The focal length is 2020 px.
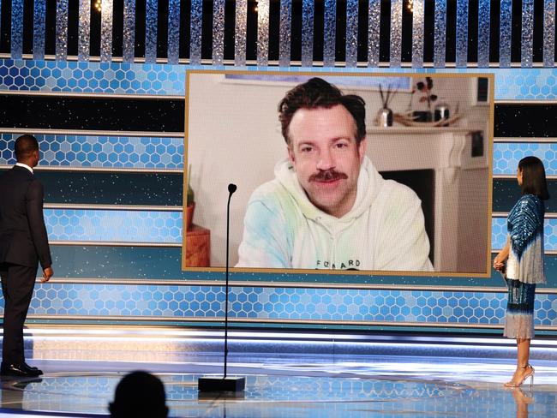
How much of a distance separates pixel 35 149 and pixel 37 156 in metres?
0.11

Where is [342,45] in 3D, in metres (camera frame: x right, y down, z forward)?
(0.46, -1.18, 14.67)

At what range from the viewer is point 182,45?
14727 mm

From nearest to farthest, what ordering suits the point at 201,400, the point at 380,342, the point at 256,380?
1. the point at 201,400
2. the point at 256,380
3. the point at 380,342

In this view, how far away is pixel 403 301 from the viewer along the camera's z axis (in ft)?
47.6

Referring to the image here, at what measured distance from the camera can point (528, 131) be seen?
14.4 meters

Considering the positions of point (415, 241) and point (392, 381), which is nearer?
point (392, 381)

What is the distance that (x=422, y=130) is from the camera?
1436 cm

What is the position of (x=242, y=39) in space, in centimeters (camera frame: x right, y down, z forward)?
(-26, -123, 1466)

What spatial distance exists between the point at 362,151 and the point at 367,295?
3.42ft

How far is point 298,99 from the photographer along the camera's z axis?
47.8ft

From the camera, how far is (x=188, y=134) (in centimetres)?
1459

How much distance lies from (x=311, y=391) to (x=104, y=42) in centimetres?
524

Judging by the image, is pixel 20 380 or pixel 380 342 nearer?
pixel 20 380

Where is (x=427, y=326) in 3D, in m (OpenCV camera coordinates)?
(1.07, 0.85, 14.52)

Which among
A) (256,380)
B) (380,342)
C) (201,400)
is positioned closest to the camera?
(201,400)

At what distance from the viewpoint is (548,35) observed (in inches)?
564

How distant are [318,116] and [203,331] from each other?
5.76 feet

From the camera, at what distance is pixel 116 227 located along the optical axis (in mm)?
14719

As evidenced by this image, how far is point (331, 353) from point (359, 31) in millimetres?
2344

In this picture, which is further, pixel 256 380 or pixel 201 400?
pixel 256 380

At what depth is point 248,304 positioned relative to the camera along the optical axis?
48.0 feet

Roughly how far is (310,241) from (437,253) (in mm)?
916
